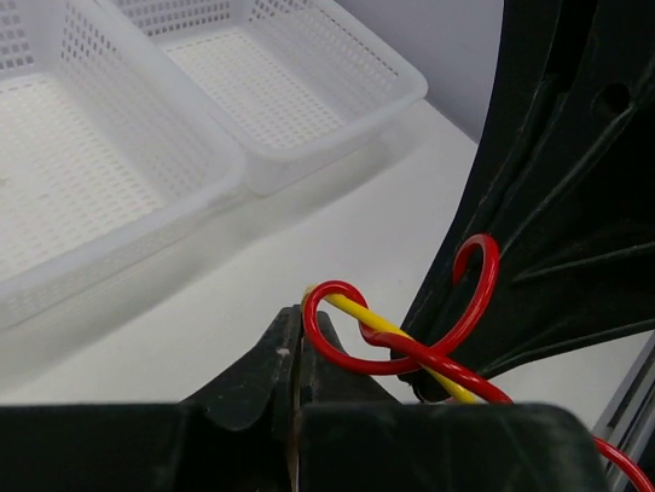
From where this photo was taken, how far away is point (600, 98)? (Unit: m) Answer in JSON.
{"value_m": 0.107}
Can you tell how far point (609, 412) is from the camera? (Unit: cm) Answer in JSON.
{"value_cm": 49.1}
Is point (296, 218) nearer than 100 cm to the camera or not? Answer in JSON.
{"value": true}
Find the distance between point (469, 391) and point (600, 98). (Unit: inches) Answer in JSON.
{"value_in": 2.8}
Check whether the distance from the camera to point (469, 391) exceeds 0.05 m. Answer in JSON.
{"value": true}
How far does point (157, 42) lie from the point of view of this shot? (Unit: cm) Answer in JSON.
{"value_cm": 62.1}
